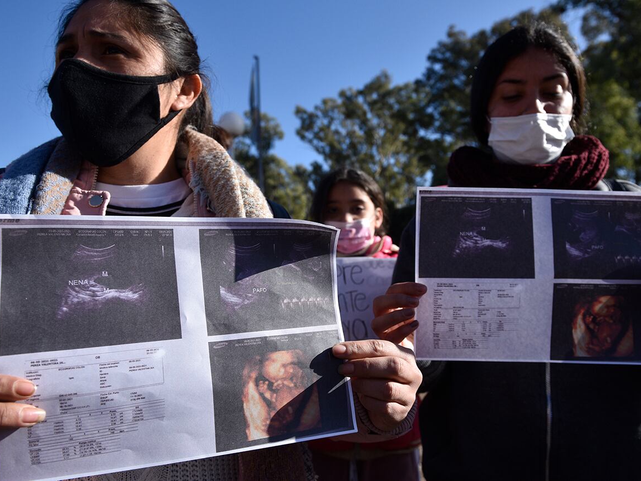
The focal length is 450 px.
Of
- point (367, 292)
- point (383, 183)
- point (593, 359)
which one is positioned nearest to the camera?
point (593, 359)

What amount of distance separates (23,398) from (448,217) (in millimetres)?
1214

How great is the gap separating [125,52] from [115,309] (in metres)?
0.90

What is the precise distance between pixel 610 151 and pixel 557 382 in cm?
1827

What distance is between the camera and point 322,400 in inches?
46.4

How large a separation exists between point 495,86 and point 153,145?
55.6 inches

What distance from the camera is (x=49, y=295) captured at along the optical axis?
1.03m

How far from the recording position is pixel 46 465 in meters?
0.98

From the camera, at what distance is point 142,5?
1550mm

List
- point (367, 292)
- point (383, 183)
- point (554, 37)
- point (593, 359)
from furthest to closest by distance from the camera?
point (383, 183), point (367, 292), point (554, 37), point (593, 359)

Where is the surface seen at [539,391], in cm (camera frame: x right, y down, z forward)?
(75, 52, 154)

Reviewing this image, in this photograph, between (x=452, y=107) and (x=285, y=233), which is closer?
(x=285, y=233)

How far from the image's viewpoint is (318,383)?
1.18 metres

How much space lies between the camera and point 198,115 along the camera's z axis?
6.33 feet

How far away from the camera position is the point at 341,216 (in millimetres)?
3461

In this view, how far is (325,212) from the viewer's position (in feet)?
11.7

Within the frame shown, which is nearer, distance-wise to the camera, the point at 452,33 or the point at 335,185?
the point at 335,185

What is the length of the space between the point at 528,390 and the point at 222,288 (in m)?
1.11

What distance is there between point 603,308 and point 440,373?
1.93 feet

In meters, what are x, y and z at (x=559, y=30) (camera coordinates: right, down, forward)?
(1.07, -0.94, 2.00)

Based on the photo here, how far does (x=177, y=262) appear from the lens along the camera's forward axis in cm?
112

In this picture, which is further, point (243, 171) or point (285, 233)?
point (243, 171)

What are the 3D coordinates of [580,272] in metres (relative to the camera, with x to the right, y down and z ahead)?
(0.84, 0.10, 1.44)
